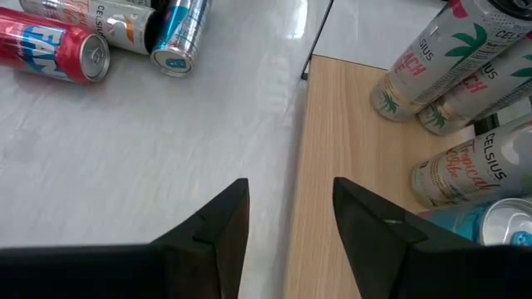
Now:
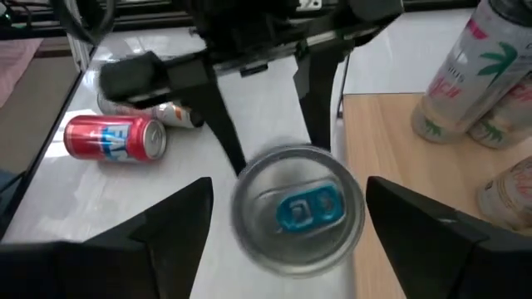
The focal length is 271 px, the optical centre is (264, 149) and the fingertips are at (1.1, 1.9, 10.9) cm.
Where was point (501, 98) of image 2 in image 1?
[456, 85]
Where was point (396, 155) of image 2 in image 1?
[350, 125]
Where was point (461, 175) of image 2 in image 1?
[402, 153]
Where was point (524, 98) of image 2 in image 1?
[474, 89]
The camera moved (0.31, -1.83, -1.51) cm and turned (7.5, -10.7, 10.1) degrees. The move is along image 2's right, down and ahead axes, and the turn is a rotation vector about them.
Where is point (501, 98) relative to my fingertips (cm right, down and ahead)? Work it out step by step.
In image 1: (456, 85)
Lens distortion: small
Corrected for the turn = (456, 85) rotated by (-7.5, 10.7, -10.1) degrees = (522, 73)
Disparity in y = 73 - 98 = -25 px
Pixels from centre = 73 - 149 = -76 px
Depth = (focal length × move down - pixels from centre × move ahead) / disparity = (271 × (-1.83) - (-76) × (-1.51)) / (-25) = (-495.93 - 114.76) / (-25) = -610.69 / (-25) = 24.4 cm
Right of the camera ≈ 21.6 cm
Down from the camera ≈ -4.7 cm
Offset = (right, down, depth) - fingertips = (21.6, -4.7, 24.4) - (1.1, 1.9, 10.9) = (20.5, -6.6, 13.5) cm
Between the fingers? no
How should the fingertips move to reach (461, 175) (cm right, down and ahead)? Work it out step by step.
In image 1: (402, 153)
Lens distortion: small, but the point shifts too little to triangulate reliably
Depth ≈ 28.7 cm
Right of the camera ≈ 21.1 cm
Down from the camera ≈ 2.8 cm
Offset = (right, down, depth) - fingertips = (21.1, 2.8, 28.7) - (1.1, 1.9, 10.9) = (20.0, 0.9, 17.8) cm
Between the fingers? no
